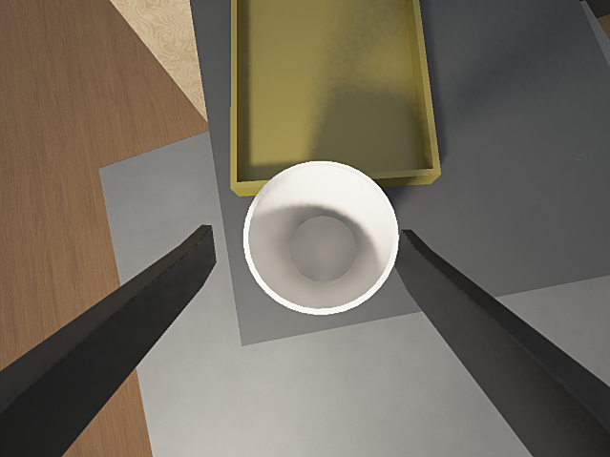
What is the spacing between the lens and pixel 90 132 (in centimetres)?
120.4

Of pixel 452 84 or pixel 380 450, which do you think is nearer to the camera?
pixel 380 450

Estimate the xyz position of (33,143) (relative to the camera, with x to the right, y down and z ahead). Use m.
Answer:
(-1.158, -0.363, 1.219)

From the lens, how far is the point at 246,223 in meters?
0.17

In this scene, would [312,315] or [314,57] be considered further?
[314,57]

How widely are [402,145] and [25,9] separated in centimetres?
201.9

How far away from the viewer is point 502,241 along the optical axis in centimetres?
24.4

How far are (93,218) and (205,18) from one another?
112.3 centimetres

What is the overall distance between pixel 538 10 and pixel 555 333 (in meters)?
0.30

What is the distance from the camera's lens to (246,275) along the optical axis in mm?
259

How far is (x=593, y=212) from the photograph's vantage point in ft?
0.79

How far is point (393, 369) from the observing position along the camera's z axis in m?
0.24

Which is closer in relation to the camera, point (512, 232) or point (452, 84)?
point (512, 232)

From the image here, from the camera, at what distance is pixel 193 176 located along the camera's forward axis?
0.928 ft

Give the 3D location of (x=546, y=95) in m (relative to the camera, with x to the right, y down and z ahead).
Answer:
(0.220, -0.121, 0.262)

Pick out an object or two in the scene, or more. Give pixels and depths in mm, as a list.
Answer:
- tray [330,91]: 279 mm
- cup [321,238]: 255 mm

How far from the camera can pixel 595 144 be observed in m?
0.25

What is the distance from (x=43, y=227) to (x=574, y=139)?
157.3cm
